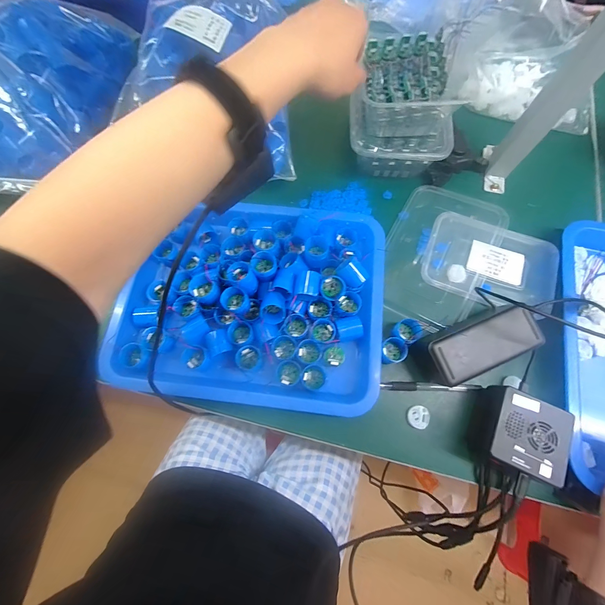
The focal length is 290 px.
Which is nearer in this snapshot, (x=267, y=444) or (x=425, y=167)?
(x=425, y=167)

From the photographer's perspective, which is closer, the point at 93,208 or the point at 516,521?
the point at 93,208

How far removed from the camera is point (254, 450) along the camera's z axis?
54.6 centimetres

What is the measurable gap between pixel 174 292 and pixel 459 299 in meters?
0.370

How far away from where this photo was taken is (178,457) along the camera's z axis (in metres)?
0.479

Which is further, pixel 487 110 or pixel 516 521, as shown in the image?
pixel 516 521

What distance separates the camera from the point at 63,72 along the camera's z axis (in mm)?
408

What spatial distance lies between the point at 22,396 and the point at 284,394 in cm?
23.2

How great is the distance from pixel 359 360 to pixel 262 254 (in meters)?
0.176

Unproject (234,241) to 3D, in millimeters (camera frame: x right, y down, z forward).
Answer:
(-96, -85, 400)

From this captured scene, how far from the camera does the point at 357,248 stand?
380 millimetres

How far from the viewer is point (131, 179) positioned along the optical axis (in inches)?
6.59

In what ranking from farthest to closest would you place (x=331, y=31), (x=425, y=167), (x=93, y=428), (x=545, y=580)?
(x=425, y=167), (x=545, y=580), (x=331, y=31), (x=93, y=428)

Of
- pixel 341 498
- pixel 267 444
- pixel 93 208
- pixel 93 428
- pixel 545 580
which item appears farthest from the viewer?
pixel 267 444

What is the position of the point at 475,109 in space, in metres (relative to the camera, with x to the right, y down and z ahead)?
(0.292, -0.325, 0.482)

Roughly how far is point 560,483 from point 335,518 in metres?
0.310

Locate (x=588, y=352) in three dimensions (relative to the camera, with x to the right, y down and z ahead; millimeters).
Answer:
(358, 62, 357)

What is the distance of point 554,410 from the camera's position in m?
0.298

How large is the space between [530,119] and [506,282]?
207 millimetres

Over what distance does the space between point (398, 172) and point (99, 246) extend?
41.6cm

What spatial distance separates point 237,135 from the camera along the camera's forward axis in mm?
184

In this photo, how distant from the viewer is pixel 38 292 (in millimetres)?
136

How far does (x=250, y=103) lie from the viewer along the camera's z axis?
18.5cm
